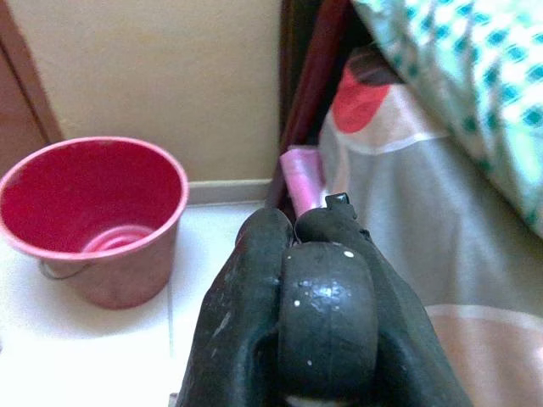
Q: From the camera's viewpoint, is pixel (438, 80) closer in than pixel (120, 332)?
A: Yes
Q: Give me the depth of pixel (501, 40). Tell me briefly.
A: Around 31.6 cm.
Q: what is distance of pixel (405, 22) to the camera
Tell me briefly.
A: Estimated at 39.3 cm.
Q: Report the depth value at pixel (256, 32). Answer in a sentence.
A: It's about 62.2 cm away.
Q: Tell me the distance from the viewpoint to pixel (105, 389). Answer in a sentence.
A: Pixel (105, 389) sits about 65.7 cm away.
Q: Estimate depth: pixel (89, 394). Answer in a sentence.
A: I'd say 64.9 cm.
Q: Pixel (501, 40) and pixel (405, 22): distance? Answer in a sentence.
A: It's about 11.1 cm.
Q: Could you work out the distance between pixel (438, 80) and pixel (256, 32)? Answer in a sentence.
A: The distance is about 37.4 cm.
